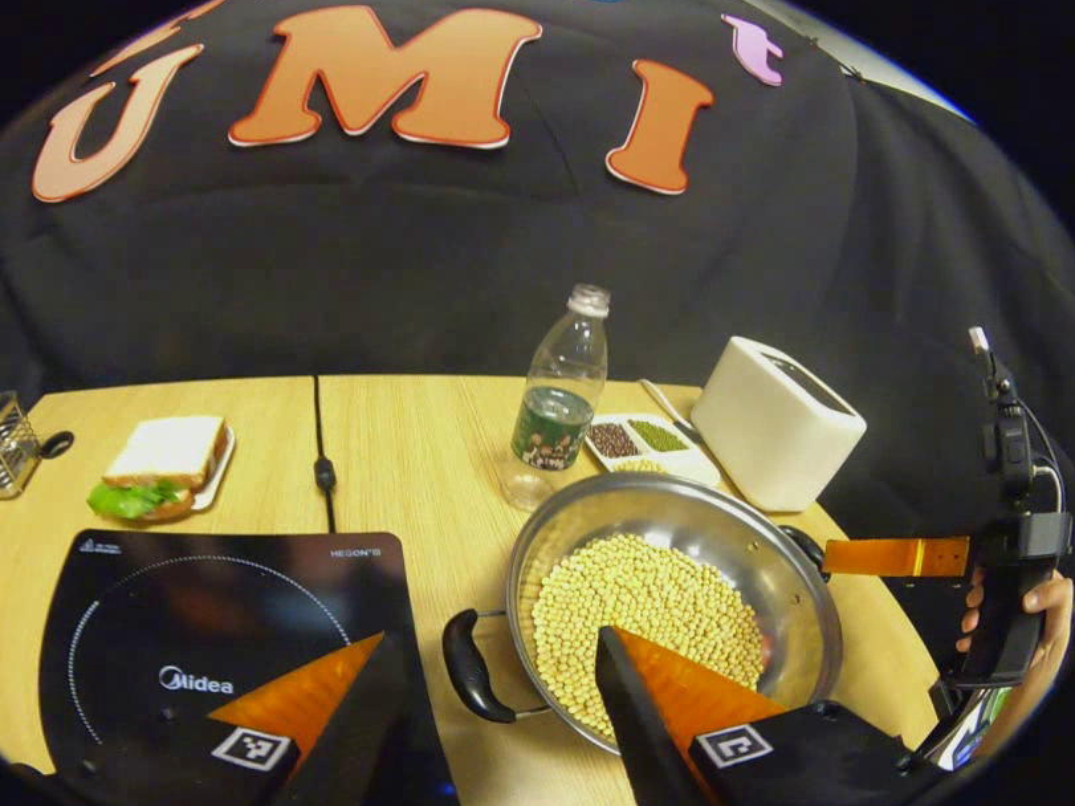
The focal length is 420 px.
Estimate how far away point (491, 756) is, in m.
0.20
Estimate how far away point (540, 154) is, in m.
0.40
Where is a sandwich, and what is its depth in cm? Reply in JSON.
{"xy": [166, 464], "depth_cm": 31.1}
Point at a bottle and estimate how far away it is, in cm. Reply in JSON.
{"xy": [567, 367], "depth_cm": 30.4}
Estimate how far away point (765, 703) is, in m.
0.07
